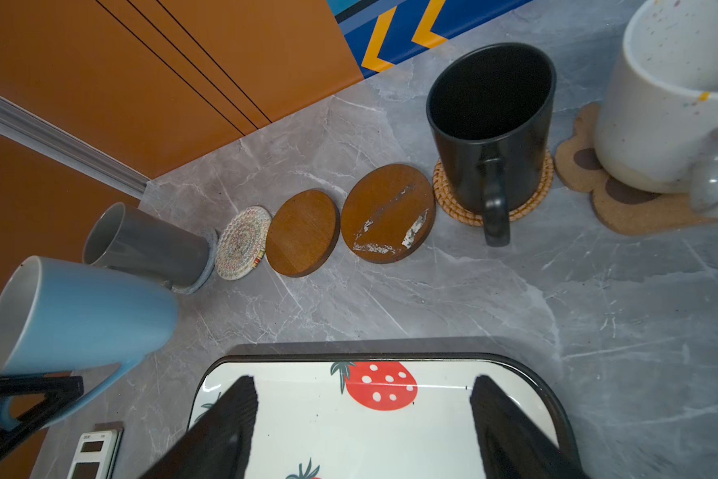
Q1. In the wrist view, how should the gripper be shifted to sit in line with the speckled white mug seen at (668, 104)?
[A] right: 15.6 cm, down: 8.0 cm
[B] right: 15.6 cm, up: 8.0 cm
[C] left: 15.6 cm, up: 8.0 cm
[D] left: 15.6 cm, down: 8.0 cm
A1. B

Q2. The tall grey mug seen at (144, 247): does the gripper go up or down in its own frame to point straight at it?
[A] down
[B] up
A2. A

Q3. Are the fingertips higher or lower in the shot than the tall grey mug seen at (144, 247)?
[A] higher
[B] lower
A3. B

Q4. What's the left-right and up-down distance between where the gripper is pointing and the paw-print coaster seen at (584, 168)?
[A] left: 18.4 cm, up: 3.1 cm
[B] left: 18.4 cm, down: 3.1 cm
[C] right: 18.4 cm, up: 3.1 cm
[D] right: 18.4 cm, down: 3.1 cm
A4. C

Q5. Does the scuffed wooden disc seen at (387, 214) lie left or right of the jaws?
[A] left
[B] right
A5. B

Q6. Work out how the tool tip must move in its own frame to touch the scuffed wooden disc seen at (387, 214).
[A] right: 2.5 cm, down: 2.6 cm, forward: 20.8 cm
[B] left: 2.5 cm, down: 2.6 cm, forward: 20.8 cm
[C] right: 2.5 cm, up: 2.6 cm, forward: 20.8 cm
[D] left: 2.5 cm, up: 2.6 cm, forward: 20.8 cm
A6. A

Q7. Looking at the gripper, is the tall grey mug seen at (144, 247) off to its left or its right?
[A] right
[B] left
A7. B

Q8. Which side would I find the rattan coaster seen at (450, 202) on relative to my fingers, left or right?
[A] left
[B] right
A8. B

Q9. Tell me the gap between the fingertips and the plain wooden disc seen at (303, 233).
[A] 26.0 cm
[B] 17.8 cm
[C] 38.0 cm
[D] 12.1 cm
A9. A

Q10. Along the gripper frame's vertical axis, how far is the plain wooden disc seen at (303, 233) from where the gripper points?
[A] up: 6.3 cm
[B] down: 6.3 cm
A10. B

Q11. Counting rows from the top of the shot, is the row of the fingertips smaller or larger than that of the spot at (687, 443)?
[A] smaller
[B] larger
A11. A

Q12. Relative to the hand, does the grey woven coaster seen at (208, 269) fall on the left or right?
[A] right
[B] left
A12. B

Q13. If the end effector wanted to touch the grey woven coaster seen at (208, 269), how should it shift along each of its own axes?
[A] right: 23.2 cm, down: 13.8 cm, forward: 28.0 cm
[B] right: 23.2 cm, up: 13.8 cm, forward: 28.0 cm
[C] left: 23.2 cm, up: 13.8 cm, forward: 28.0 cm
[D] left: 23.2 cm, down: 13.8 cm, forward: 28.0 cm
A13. D

